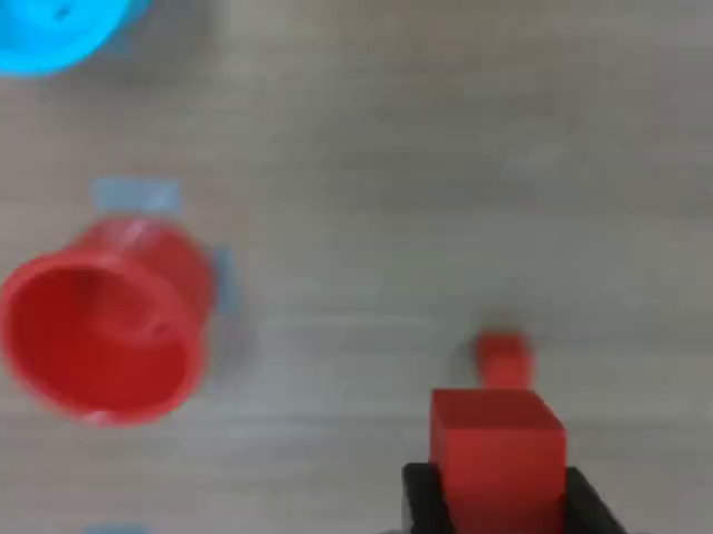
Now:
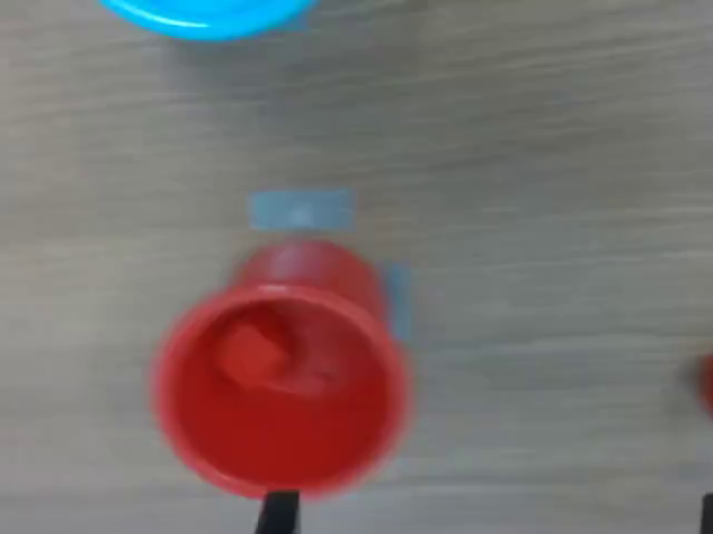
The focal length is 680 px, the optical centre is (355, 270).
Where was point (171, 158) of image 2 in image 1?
[24, 148]
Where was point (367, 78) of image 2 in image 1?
[188, 99]
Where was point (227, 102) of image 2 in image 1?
[71, 106]
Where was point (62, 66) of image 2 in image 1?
out of view
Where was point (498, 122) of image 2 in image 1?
[297, 145]
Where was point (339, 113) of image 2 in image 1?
[166, 125]
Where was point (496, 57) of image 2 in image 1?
[293, 94]
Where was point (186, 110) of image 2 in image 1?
[37, 110]
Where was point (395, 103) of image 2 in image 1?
[212, 121]
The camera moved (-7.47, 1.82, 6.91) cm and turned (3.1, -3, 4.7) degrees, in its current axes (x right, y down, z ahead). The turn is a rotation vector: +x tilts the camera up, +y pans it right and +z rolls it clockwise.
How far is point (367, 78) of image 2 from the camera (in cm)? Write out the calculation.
In image 1: (188, 99)
Lens distortion: small
Corrected for the turn = (188, 99) rotated by (-3.1, 3, -4.7) degrees = (215, 152)
Parallax in x = 215 - 367 = -152 px
Pixels from centre = 215 - 355 = -140 px
Depth = (focal length × move right - pixels from centre × move ahead) / parallax = (680 × (-7.47) - (-140) × 6.91) / (-152) = (-5079.6 - (-967.4)) / (-152) = -4112.2 / (-152) = 27.1 cm
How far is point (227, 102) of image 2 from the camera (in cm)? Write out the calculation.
In image 1: (71, 106)
Lens distortion: small
Corrected for the turn = (71, 106) rotated by (-3.1, 3, -4.7) degrees = (104, 169)
Parallax in x = 104 - 227 = -123 px
Pixels from centre = 104 - 355 = -251 px
Depth = (focal length × move right - pixels from centre × move ahead) / parallax = (680 × (-7.47) - (-251) × 6.91) / (-123) = (-5079.6 - (-1734.41)) / (-123) = -3345.19 / (-123) = 27.2 cm
